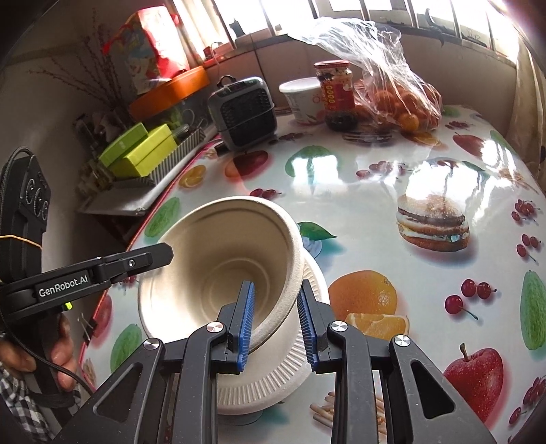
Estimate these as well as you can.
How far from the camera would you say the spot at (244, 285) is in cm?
11.3 cm

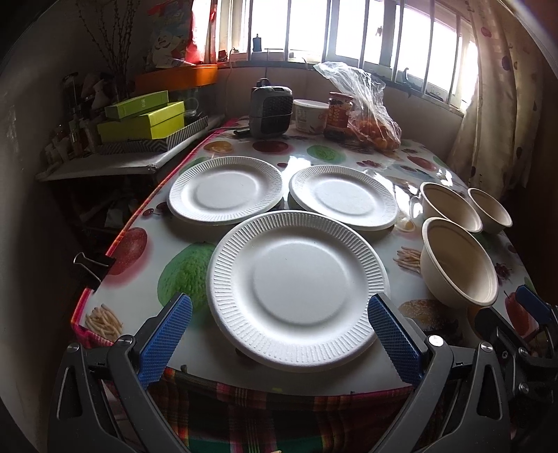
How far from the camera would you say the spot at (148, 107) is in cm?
40.5 cm

